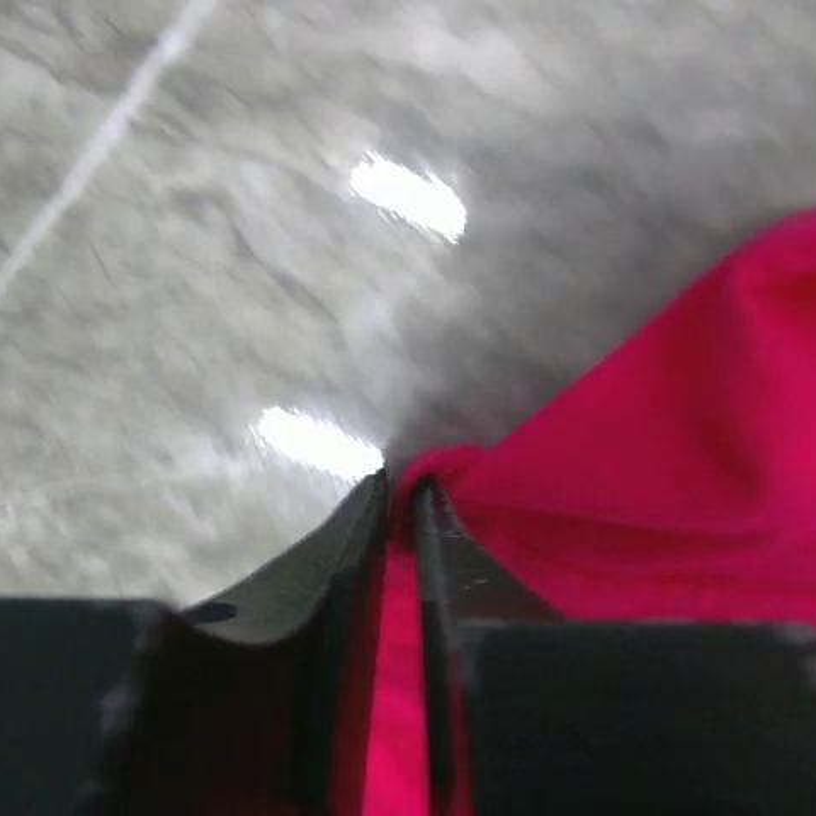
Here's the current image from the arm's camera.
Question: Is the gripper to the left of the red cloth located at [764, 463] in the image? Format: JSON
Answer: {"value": true}

